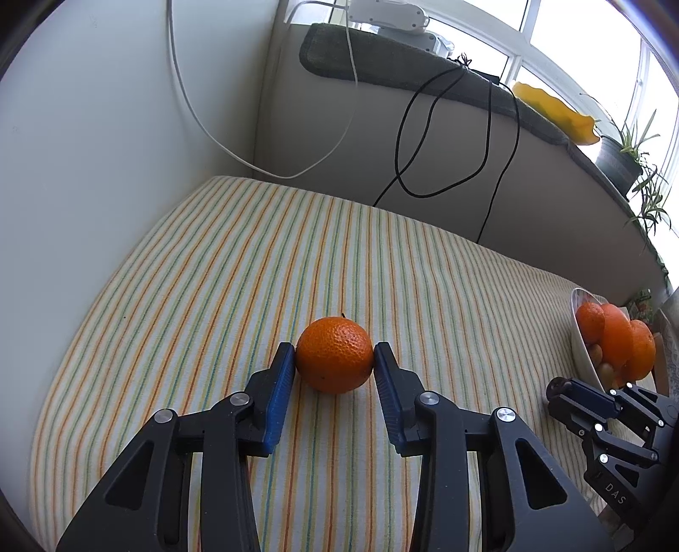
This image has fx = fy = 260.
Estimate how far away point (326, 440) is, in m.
0.108
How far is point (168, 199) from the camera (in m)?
0.187
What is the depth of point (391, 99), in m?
0.282
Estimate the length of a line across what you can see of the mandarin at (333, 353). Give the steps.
Actual size: about 3.7 cm
Opposite edges: (327, 316), (341, 394)
Apparent size = sqrt((341 - 327)^2 + (394 - 316)^2) = 79 px
